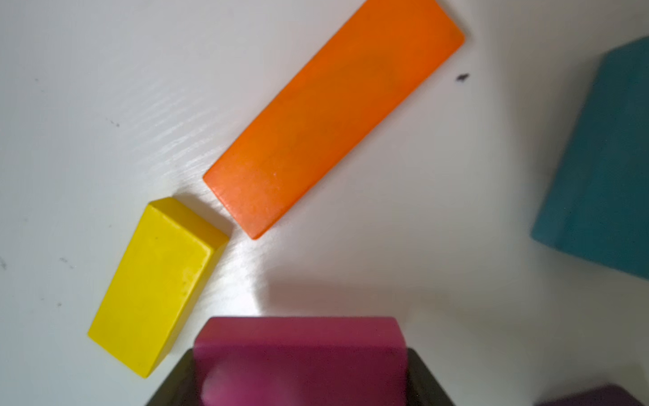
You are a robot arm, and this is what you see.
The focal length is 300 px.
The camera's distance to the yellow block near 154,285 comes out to 99mm.
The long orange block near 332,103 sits 93mm from the camera.
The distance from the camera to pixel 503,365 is 111mm.
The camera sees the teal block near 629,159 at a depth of 91mm.
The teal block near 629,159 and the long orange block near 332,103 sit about 81mm from each other.
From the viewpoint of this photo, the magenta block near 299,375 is 87mm away.
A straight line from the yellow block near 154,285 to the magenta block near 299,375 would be 57mm long.
